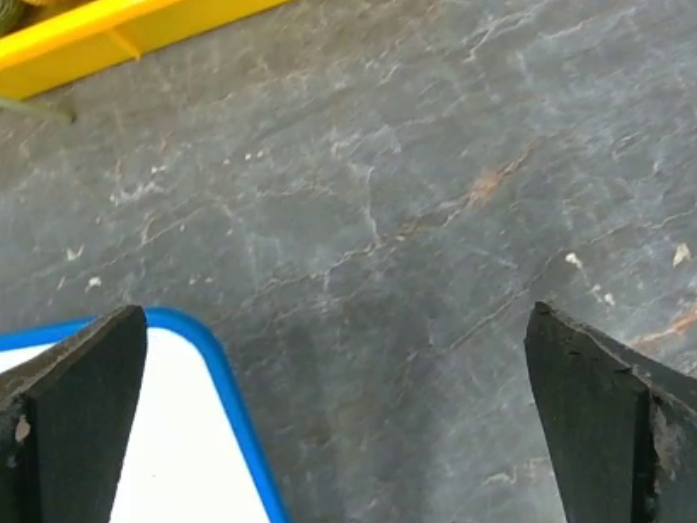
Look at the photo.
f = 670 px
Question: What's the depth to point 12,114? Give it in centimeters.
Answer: It's 43.4 centimeters away.

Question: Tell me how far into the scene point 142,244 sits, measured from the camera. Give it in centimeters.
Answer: I'd estimate 38.7 centimeters.

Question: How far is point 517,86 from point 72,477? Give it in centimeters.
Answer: They're about 29.9 centimeters apart.

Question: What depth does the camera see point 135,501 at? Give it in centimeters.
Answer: Approximately 24.2 centimeters.

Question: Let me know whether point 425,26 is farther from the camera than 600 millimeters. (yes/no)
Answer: no

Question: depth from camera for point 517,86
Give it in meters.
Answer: About 0.345 meters.

